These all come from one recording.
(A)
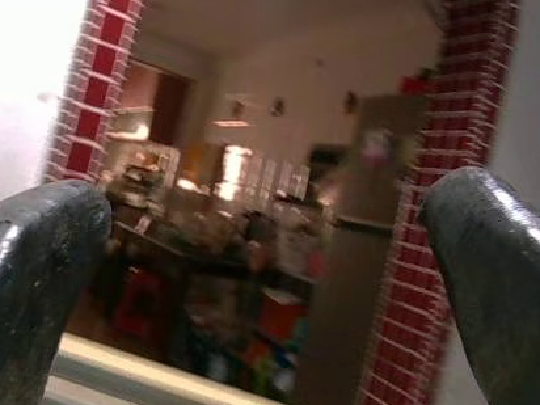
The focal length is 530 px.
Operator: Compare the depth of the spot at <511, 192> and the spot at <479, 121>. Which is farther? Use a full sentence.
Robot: Depth comparison of the spot at <511, 192> and the spot at <479, 121>: the farther is the spot at <479, 121>.
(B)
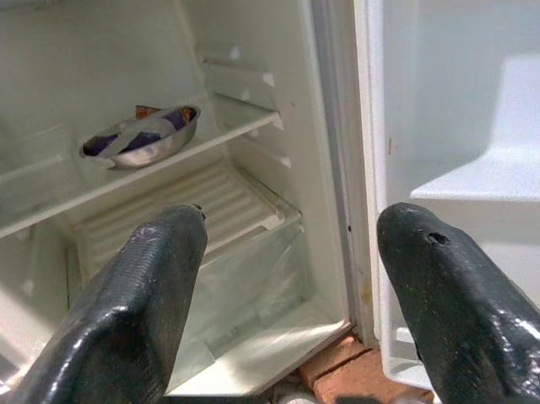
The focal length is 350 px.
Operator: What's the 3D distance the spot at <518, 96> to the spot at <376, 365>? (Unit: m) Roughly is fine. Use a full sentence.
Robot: The spot at <518, 96> and the spot at <376, 365> are 0.48 m apart.
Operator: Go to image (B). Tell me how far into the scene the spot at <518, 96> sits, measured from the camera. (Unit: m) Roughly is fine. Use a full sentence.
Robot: The picture puts the spot at <518, 96> at a depth of 0.30 m.
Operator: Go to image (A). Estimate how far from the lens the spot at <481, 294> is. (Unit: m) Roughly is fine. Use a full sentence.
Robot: Relative to the camera, the spot at <481, 294> sits at a depth of 0.08 m.
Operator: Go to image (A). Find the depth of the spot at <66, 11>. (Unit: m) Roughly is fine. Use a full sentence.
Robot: The distance between the lens and the spot at <66, 11> is 0.79 m.
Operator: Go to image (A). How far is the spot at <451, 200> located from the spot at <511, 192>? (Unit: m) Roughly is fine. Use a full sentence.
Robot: A straight line from the spot at <451, 200> to the spot at <511, 192> would be 0.01 m long.
